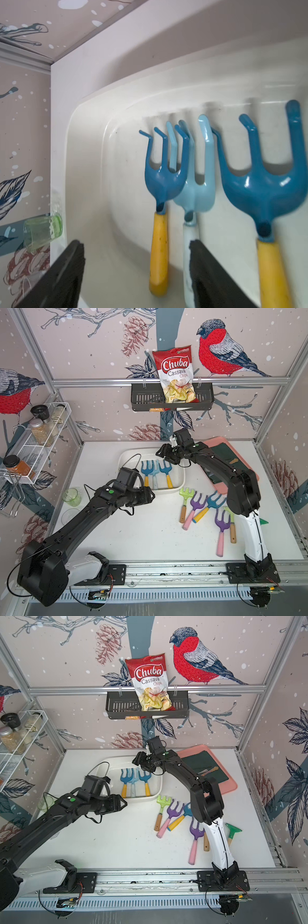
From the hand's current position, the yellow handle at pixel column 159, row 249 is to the right.
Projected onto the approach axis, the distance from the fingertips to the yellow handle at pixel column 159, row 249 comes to 9.3 cm.
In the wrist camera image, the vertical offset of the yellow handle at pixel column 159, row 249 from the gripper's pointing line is 13.3 cm down.
